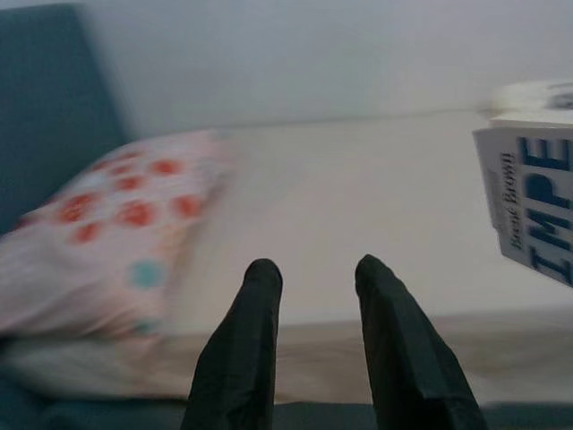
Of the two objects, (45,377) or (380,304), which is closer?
(380,304)

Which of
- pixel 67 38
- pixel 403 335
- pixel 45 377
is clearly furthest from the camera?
pixel 67 38

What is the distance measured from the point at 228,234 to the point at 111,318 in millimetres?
299

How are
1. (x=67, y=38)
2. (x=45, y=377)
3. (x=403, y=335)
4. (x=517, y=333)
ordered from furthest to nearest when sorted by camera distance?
(x=67, y=38) → (x=45, y=377) → (x=517, y=333) → (x=403, y=335)

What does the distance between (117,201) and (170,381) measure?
35.3 cm

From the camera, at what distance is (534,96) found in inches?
43.50

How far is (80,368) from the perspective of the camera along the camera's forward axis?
2.170 feet

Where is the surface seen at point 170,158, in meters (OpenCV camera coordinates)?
(-0.281, -0.132, 0.849)

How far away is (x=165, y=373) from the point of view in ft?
2.134

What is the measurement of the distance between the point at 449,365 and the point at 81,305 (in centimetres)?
65.1

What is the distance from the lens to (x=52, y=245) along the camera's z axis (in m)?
0.619

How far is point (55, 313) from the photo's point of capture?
0.593 meters

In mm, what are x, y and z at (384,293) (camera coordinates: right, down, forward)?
(21, 18, 82)

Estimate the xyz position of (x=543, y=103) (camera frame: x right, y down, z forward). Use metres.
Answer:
(0.740, -0.328, 1.076)

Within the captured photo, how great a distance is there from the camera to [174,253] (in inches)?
27.05

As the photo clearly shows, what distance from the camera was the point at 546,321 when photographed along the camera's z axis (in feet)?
1.889

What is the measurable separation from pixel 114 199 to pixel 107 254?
0.140 meters

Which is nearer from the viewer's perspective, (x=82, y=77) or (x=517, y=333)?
(x=517, y=333)

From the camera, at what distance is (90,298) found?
1.932 ft

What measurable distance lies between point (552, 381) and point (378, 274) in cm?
74.8

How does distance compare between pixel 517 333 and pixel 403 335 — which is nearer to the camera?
pixel 403 335

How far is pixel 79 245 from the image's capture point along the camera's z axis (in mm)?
625

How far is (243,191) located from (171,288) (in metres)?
0.347
